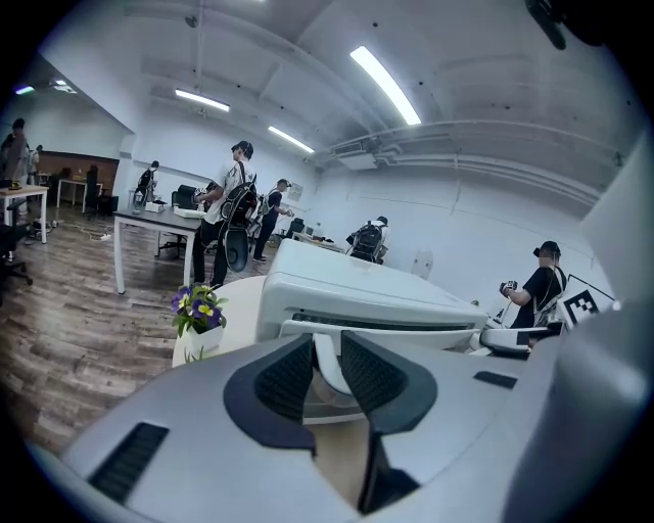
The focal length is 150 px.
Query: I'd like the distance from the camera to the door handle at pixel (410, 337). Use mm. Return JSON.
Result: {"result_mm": 142}
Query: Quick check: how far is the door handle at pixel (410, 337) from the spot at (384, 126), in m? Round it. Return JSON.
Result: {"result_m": 3.63}
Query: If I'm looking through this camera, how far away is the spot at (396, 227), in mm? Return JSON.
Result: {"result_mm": 2846}
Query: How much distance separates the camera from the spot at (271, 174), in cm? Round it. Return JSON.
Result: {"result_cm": 395}
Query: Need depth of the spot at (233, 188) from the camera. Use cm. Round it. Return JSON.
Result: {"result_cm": 118}
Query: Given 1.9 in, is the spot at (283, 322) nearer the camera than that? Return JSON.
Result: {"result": false}
